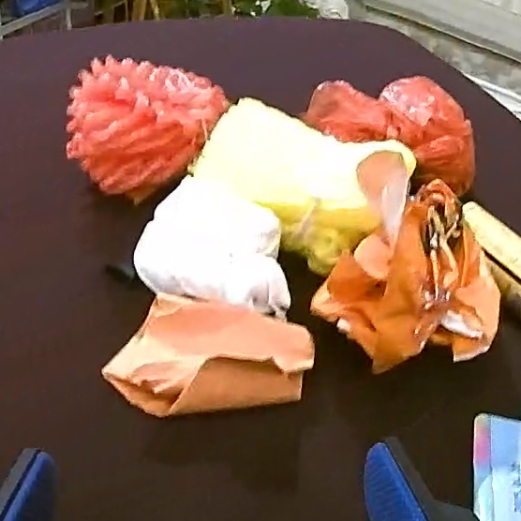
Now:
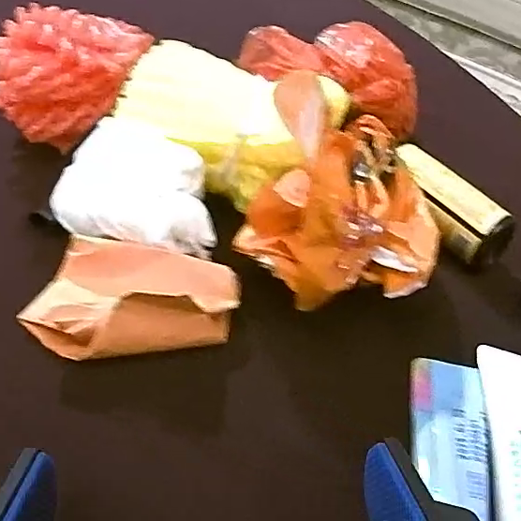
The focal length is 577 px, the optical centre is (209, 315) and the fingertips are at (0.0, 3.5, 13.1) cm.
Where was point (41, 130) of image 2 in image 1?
[117, 182]
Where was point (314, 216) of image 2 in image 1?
[395, 290]
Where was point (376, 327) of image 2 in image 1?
[439, 385]
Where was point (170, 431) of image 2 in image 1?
[245, 483]
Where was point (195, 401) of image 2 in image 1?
[270, 455]
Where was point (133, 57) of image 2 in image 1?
[208, 115]
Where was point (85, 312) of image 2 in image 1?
[169, 370]
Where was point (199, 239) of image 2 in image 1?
[277, 300]
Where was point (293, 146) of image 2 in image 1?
[370, 213]
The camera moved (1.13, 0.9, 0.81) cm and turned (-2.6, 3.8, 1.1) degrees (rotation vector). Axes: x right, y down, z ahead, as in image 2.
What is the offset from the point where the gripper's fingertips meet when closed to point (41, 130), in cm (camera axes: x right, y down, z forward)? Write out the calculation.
Same point in image 1: (117, 182)
Lens distortion: too large to triangulate
Depth ≈ 19.1 cm
Right of the camera ≈ -5.9 cm
Down from the camera ≈ -6.6 cm
From the fingertips = (right, down, depth) - fingertips = (-5.9, -6.6, 19.1) - (0.0, 3.5, 13.1) = (-5.9, -10.1, 6.0) cm
Would closing now pinch that exact spot? no
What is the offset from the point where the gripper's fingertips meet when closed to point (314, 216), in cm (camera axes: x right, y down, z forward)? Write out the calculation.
Same point in image 1: (395, 290)
Lens distortion: small
Corrected for the turn = (395, 290) rotated by (2.6, -3.8, -1.1) degrees = (353, 261)
Parallax in y = 261 - 216 = 45 px
Pixels from centre = 261 - 315 = -54 px
Depth = (focal length · move down - pixels from centre · move ahead) / parallax = (577 · 0.9 - (-54) · 0.81) / 45 = (519.3 - (-43.74)) / 45 = 563.04 / 45 = 12.5 cm
Right of the camera = (x - centre x) · depth / focal length = (314 - 209) · 12.5 / 577 = 2.3 cm
Down from the camera = (y - centre y) · depth / focal length = (216 - 315) · 12.5 / 577 = -2.1 cm
From the fingertips = (right, down, depth) - fingertips = (2.3, -2.1, 12.5) - (0.0, 3.5, 13.1) = (2.3, -5.6, -0.6) cm
Would closing now pinch that exact spot? no
